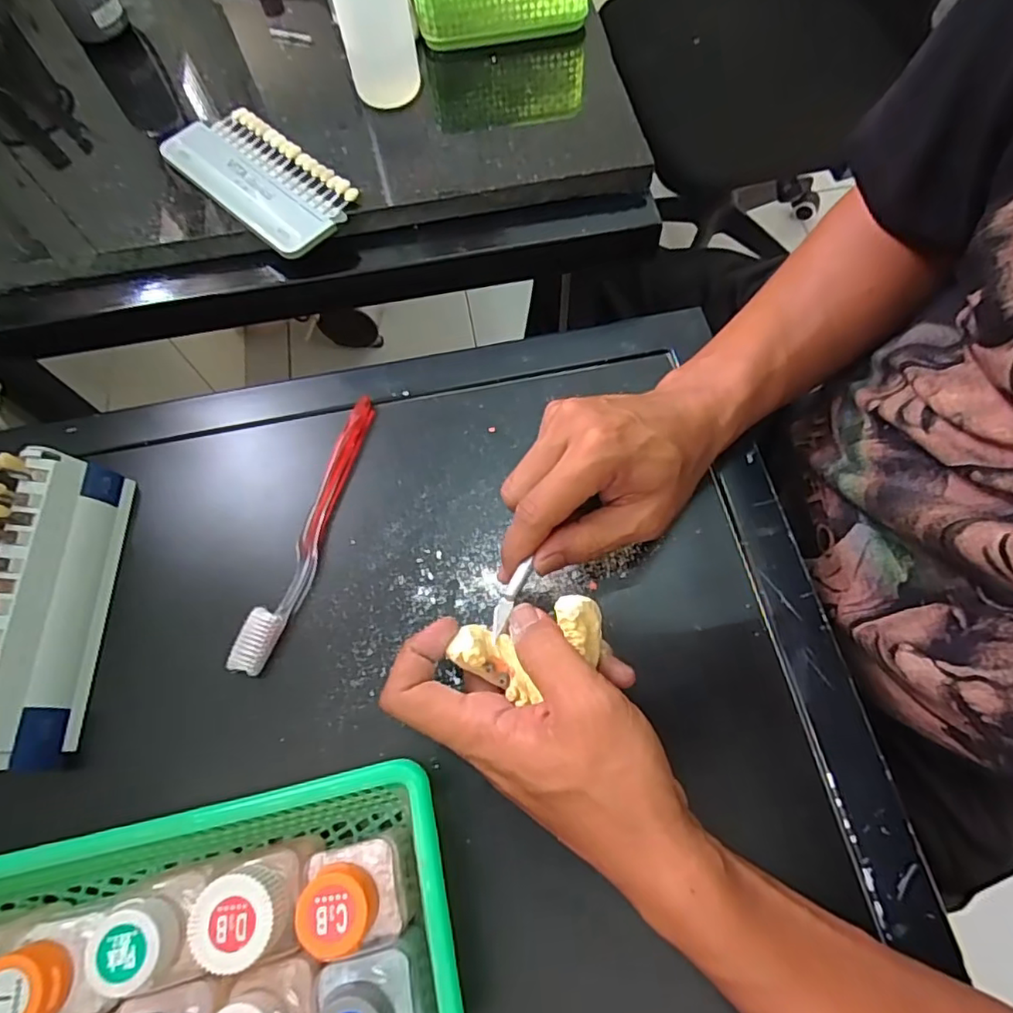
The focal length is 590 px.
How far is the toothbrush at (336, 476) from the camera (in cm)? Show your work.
Edge pixels: (374, 405), (238, 674)
Physical size across the line of sight ≈ 19.2 cm
Size in the image = √((374 − 238)² + (674 − 405)²) = 301 px
Distance = focal length × physical size ÷ size in the image = 590 × 19.2 ÷ 301 = 37.6 cm
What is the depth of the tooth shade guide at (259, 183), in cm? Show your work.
Edge pixels: (194, 122), (333, 234)
Physical size across the line of sight ≈ 12.1 cm
Size in the image = √((333 − 194)² + (234 − 122)²) = 179 px
Distance = focal length × physical size ÷ size in the image = 590 × 12.1 ÷ 179 = 39.9 cm
